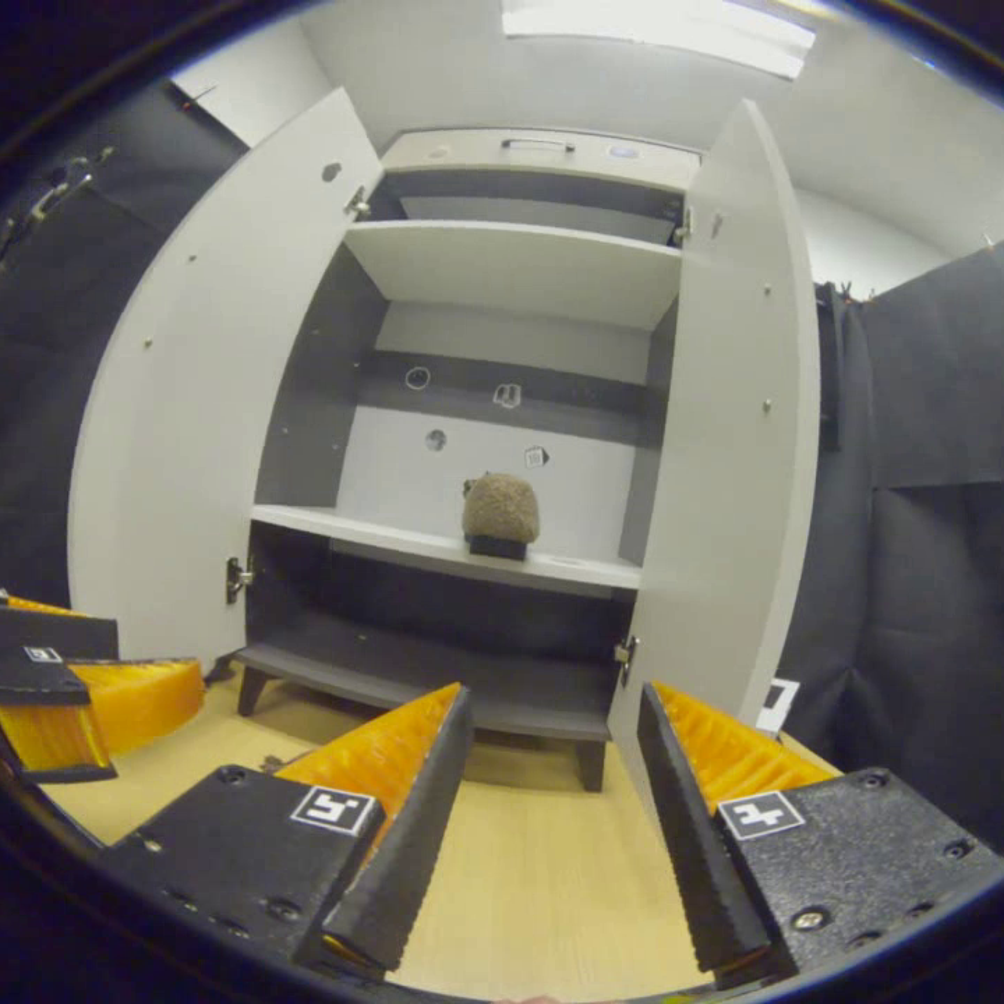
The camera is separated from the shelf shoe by 39.9cm.
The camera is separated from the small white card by 60.3cm.
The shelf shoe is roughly 7.2cm across.
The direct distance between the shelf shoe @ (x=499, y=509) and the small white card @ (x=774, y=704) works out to 57.7cm.
